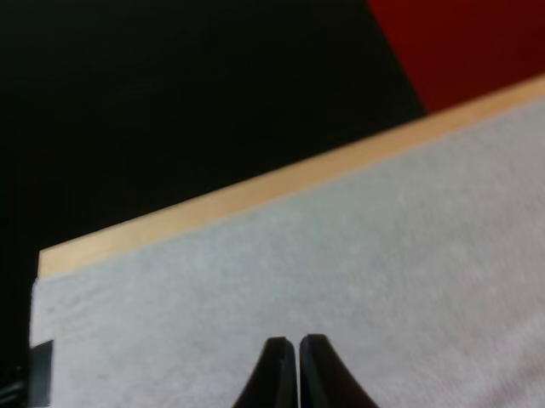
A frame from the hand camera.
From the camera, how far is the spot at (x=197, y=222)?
Approx. 61.3 cm

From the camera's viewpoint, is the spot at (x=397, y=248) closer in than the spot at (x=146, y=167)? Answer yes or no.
Yes

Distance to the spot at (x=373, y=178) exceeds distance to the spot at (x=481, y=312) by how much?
Approx. 13.5 cm

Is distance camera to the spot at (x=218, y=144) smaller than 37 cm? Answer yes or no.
No

